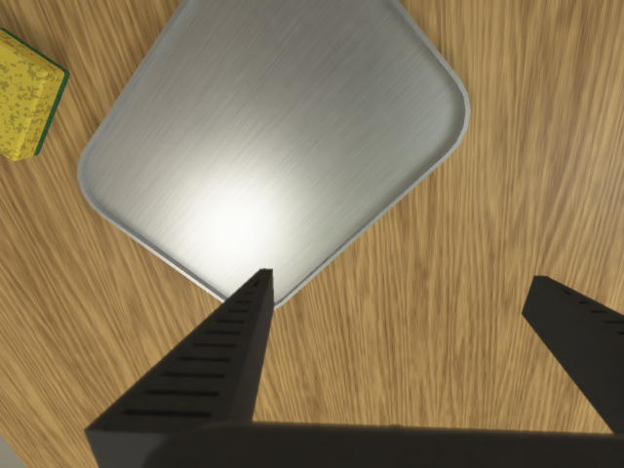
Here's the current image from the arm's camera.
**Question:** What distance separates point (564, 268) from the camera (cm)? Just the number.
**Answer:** 35.8

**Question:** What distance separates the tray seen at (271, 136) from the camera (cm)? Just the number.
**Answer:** 29.9

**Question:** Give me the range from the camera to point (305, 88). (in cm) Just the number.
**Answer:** 28.3

